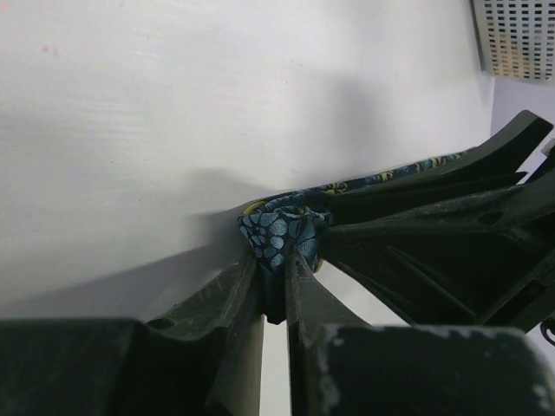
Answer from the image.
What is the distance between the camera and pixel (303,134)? 203 millimetres
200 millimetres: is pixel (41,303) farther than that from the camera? No
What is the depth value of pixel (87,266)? 116 millimetres
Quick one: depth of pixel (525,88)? 676 millimetres
